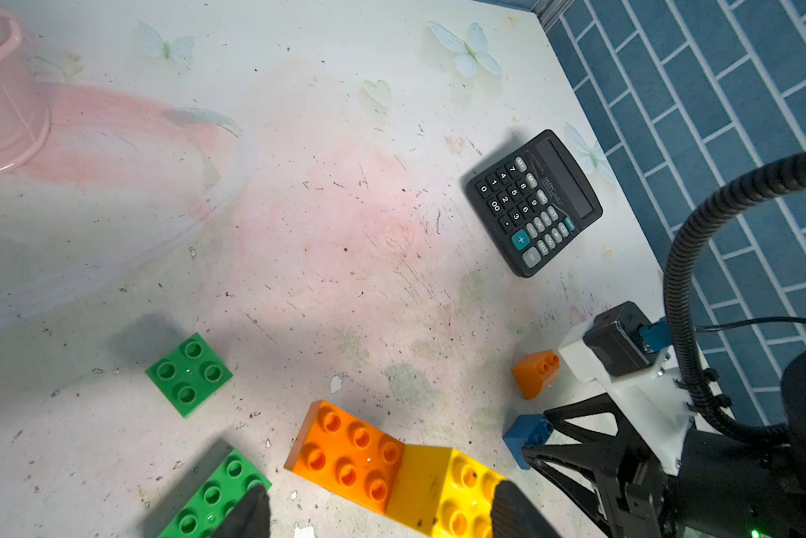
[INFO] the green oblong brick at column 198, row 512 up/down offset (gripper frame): 106mm down.
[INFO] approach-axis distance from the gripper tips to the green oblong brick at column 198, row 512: 61mm.
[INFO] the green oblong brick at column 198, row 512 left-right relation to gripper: Left.
